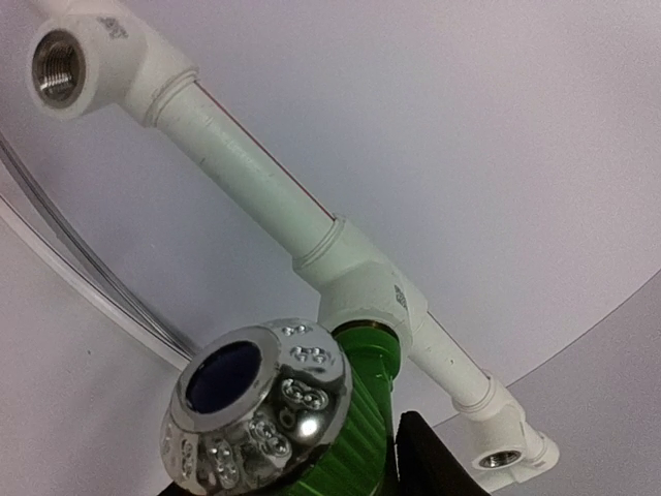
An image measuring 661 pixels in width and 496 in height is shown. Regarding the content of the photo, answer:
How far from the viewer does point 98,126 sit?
0.42 metres

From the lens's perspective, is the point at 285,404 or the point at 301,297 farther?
the point at 301,297

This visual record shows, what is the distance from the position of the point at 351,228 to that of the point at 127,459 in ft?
1.32

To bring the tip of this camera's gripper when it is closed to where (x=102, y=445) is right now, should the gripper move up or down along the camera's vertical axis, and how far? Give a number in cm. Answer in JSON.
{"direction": "down", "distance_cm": 18.0}

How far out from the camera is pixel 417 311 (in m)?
0.17

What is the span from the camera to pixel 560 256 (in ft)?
1.34

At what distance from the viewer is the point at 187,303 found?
511 millimetres

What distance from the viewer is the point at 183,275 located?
493mm

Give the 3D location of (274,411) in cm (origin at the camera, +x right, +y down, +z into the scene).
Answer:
(-1.0, 3.2, 6.5)

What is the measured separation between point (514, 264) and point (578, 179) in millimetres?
142

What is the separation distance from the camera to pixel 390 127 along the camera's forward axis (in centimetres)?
38.0

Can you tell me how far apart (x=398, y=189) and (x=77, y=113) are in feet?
1.17

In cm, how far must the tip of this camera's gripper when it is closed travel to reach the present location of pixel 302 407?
3.4

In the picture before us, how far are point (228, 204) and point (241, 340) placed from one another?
0.38 m

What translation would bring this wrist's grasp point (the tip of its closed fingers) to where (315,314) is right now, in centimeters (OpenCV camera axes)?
(-1.2, 4.0, 39.6)

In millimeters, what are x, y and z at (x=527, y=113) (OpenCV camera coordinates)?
(239, -159, 348)

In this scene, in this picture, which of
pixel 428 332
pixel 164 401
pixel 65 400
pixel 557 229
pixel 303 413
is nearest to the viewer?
pixel 303 413

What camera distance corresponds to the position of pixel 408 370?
507 mm

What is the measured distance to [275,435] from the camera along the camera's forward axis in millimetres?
62

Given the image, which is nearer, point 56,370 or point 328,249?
point 328,249

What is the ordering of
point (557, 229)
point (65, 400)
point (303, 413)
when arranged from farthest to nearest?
1. point (557, 229)
2. point (65, 400)
3. point (303, 413)

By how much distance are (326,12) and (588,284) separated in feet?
1.65

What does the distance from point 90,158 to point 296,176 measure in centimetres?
31.8

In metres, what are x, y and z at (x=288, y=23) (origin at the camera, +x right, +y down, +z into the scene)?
(-0.039, -0.255, 0.346)

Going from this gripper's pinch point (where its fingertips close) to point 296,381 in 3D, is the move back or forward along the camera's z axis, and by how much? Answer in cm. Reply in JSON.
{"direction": "back", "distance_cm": 2.3}

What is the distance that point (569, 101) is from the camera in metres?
0.33

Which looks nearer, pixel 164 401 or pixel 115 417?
pixel 115 417
